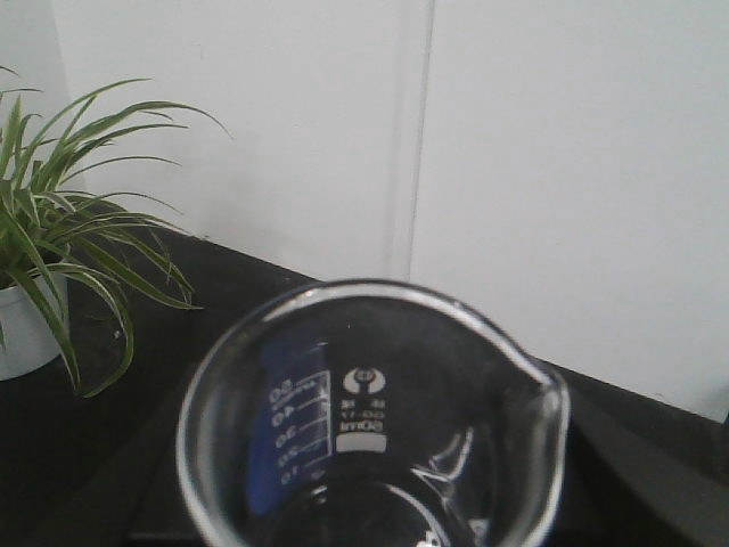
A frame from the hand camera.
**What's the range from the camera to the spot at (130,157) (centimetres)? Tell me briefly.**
The camera is separated from the spot at (130,157) by 103cm.

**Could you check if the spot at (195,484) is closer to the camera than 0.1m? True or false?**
True

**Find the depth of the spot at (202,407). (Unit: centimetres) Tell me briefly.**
The spot at (202,407) lies at roughly 9cm from the camera.

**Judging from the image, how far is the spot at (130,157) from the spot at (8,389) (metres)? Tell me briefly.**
distance from the spot at (130,157) to the spot at (8,389) is roughly 0.50m

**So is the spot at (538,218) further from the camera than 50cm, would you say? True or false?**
True

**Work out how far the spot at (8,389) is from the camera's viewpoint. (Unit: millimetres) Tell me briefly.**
The spot at (8,389) is at a depth of 662mm.

